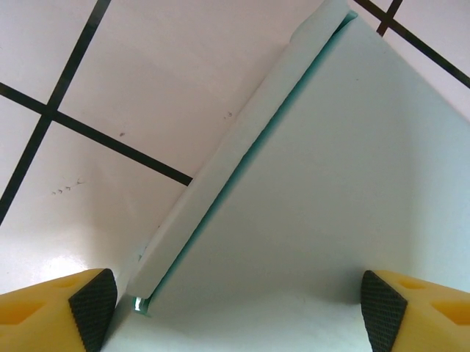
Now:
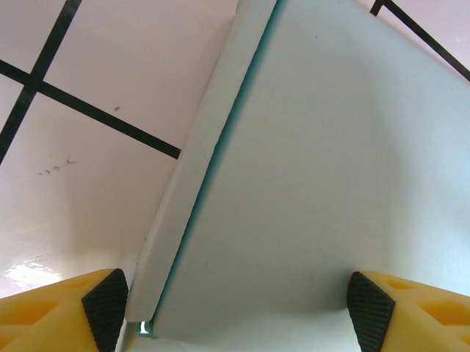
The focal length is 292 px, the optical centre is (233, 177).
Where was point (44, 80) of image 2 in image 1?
[58, 110]
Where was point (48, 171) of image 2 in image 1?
[60, 191]
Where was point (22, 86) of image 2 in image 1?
[39, 115]
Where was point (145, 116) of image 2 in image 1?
[149, 141]
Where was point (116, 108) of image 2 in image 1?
[121, 134]
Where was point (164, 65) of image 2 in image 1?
[167, 94]
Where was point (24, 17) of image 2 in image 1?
[43, 55]
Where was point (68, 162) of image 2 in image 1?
[78, 183]
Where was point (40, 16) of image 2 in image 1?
[57, 53]
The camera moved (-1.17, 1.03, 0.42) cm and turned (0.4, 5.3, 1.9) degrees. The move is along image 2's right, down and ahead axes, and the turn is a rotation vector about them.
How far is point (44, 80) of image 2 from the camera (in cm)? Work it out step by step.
In image 1: (58, 110)
Lens distortion: small
With the camera's turn undone = (58, 110) rotated by (-0.4, -5.3, -1.9) degrees = (17, 115)
Disparity in y = 115 - 80 = 35 px
Pixels from centre = 115 - 177 = -62 px
Depth = (focal length * move down - pixels from centre * move ahead) / disparity = (292 * 1.03 - (-62) * 0.42) / 35 = (300.76 - (-26.04)) / 35 = 326.8 / 35 = 9.3 cm
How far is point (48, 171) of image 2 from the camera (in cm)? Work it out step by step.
In image 1: (60, 191)
Lens distortion: small
With the camera's turn undone = (60, 191) rotated by (-0.4, -5.3, -1.9) degrees = (22, 201)
Disparity in y = 201 - 171 = 30 px
Pixels from centre = 201 - 177 = 24 px
Depth = (focal length * move down - pixels from centre * move ahead) / disparity = (292 * 1.03 - 24 * 0.42) / 30 = (300.76 - 10.08) / 30 = 290.68 / 30 = 9.7 cm
